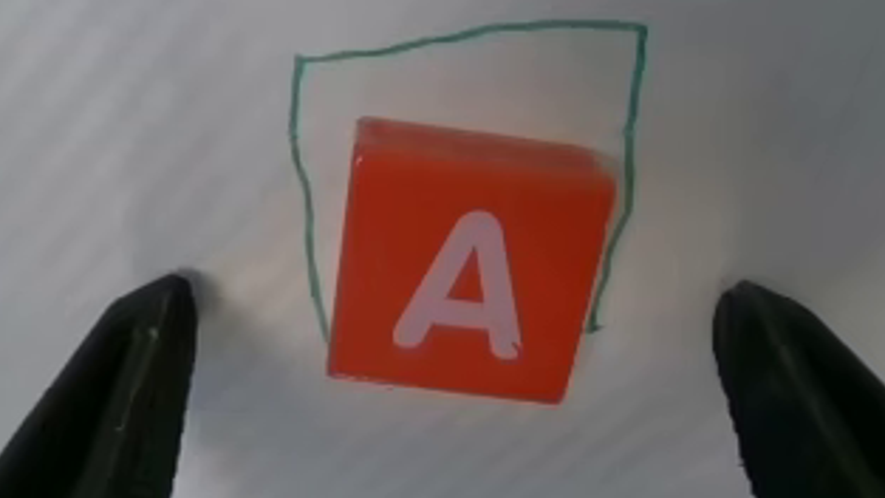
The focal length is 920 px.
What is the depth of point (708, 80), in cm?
11.1
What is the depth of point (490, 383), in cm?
11.2
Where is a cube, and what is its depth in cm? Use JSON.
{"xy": [462, 261], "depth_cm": 10.5}
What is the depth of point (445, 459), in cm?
13.5
